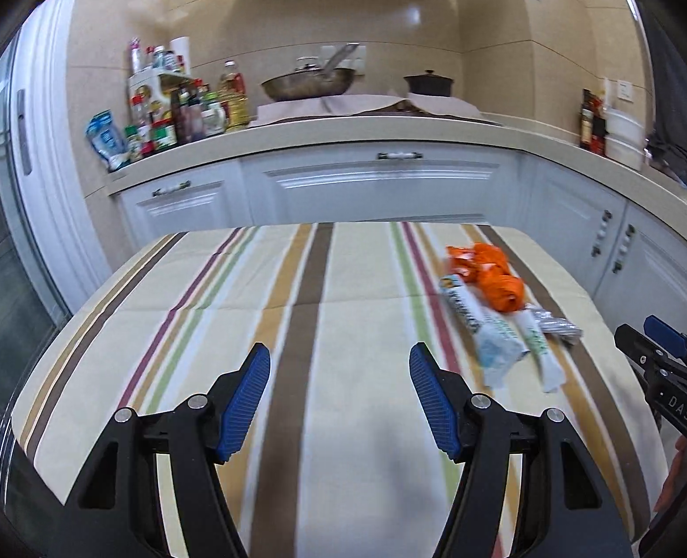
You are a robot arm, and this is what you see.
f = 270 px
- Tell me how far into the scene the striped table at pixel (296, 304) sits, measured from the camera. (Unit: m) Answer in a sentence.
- The distance from the camera to the striped table at pixel (296, 304) comes out to 0.293m.
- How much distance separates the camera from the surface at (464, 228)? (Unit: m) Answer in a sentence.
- The distance from the camera to the surface at (464, 228) comes out to 0.438m.
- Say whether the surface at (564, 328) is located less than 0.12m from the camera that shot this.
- No.
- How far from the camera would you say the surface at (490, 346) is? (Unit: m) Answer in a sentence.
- The surface at (490, 346) sits 0.198m from the camera.
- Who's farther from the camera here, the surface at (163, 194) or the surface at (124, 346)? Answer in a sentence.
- Between the surface at (163, 194) and the surface at (124, 346), the one lying at greater depth is the surface at (163, 194).
